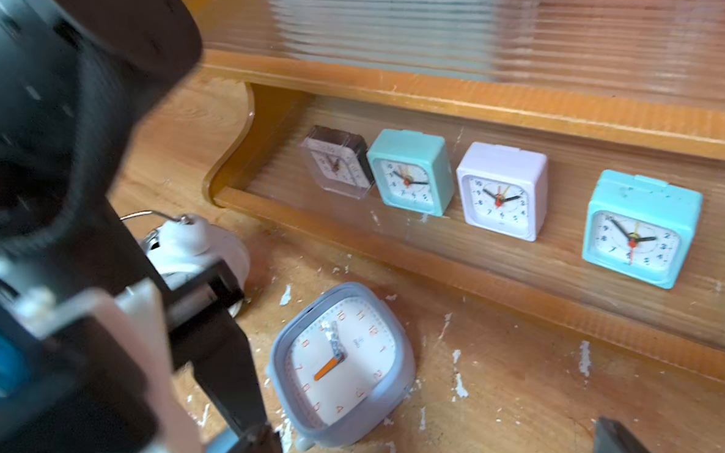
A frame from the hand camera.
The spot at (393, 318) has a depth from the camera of 0.30 m.
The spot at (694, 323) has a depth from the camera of 0.25 m.
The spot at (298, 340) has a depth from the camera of 0.33 m.
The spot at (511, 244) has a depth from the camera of 0.33 m.
